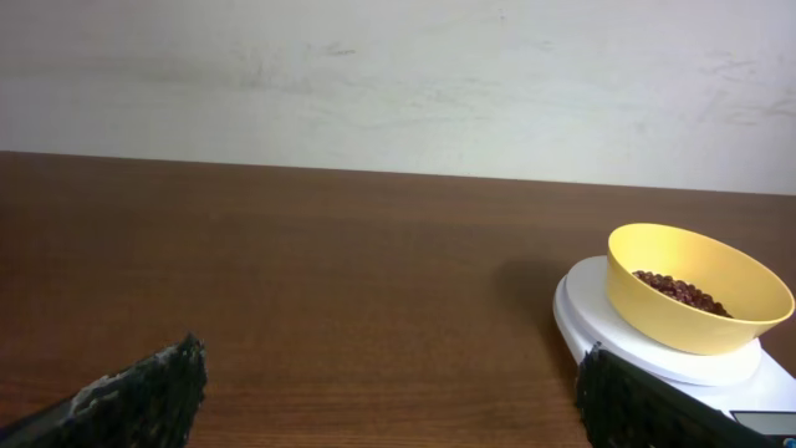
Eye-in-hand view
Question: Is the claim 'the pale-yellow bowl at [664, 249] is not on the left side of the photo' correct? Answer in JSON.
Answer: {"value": "yes"}

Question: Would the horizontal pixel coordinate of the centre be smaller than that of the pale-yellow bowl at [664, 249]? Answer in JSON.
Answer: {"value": "yes"}

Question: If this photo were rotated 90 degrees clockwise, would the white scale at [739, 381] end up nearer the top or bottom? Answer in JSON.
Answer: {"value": "bottom"}

